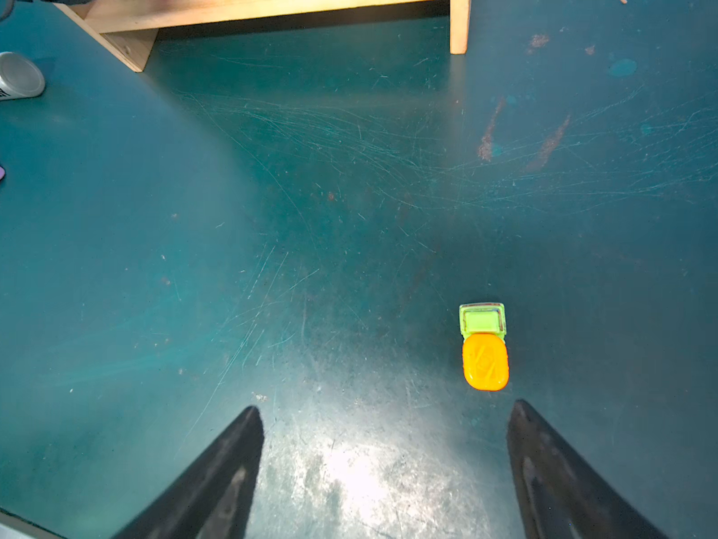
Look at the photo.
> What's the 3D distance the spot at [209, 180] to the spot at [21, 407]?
265 millimeters
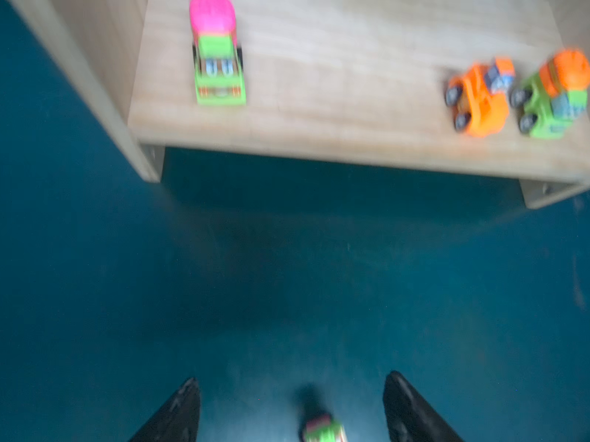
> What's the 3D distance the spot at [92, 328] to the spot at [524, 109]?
370 millimeters
